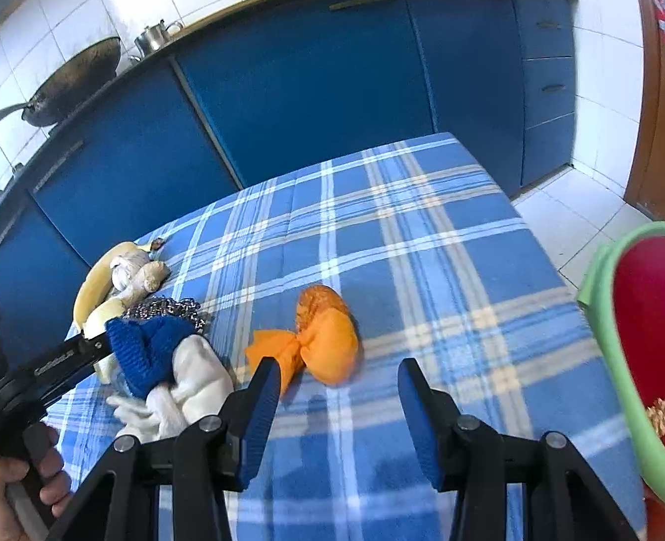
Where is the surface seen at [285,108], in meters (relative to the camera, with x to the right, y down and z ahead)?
(-0.090, -0.304, 0.509)

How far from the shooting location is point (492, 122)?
70.3cm

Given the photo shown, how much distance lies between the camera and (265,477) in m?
0.129

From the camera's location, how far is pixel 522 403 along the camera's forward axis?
0.115m

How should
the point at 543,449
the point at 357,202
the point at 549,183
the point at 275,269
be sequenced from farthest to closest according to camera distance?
the point at 549,183 > the point at 357,202 > the point at 275,269 > the point at 543,449

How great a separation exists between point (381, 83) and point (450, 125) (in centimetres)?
23.3

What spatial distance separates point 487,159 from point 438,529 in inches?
36.03

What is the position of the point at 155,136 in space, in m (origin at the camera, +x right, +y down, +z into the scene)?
(-0.317, -0.243, 0.441)

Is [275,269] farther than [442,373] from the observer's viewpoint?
Yes

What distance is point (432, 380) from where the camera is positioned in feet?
0.458

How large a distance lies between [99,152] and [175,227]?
27.4 cm

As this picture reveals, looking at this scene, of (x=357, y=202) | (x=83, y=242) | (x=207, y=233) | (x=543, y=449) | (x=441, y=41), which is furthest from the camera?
(x=441, y=41)

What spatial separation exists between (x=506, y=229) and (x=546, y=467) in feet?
0.566

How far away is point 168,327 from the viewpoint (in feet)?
0.506

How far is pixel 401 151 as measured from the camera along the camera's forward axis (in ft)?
1.003

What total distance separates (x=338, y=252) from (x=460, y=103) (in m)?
0.658

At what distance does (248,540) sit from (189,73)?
59.5 centimetres

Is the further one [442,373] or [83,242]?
[83,242]

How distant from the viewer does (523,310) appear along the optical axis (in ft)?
0.478

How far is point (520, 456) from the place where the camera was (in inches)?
2.41

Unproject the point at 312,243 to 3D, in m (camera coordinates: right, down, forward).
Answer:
(-0.015, -0.022, 0.240)

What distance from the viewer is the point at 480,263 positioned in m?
0.177

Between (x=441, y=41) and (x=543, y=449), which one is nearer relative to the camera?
(x=543, y=449)
